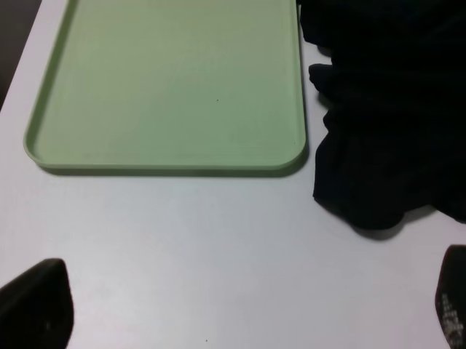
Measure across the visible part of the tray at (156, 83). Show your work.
Physical span ≈ 27.0 cm
Opposite edges: (42, 85), (301, 85)
Span in the image = 301 − 42 = 259 px
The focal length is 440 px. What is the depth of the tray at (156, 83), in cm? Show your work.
Distance from the camera = focal length × physical span / span in the image = 440 × 27.0 / 259 = 45.9 cm
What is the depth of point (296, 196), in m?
0.399
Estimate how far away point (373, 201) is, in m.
0.370
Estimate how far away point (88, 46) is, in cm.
50.4
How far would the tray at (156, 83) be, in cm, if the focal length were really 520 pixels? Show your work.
Distance from the camera = focal length × physical span / span in the image = 520 × 27.0 / 259 = 54.2 cm
